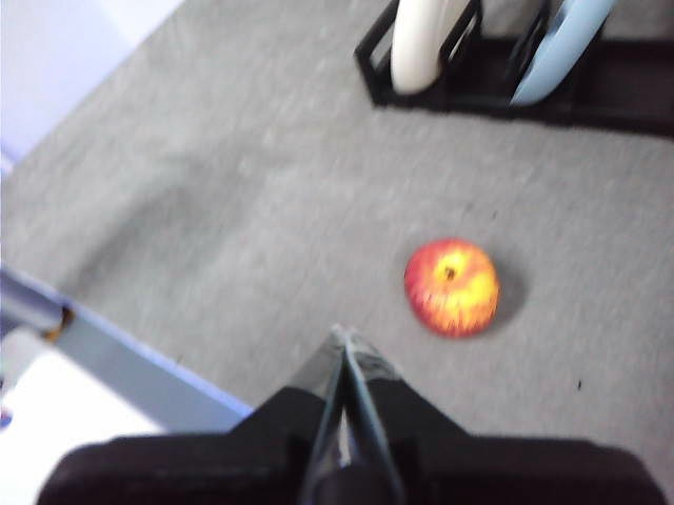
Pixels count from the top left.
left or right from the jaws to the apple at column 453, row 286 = Right.
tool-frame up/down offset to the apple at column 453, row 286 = Down by 7.4 cm.
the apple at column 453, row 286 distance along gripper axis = 19.0 cm.
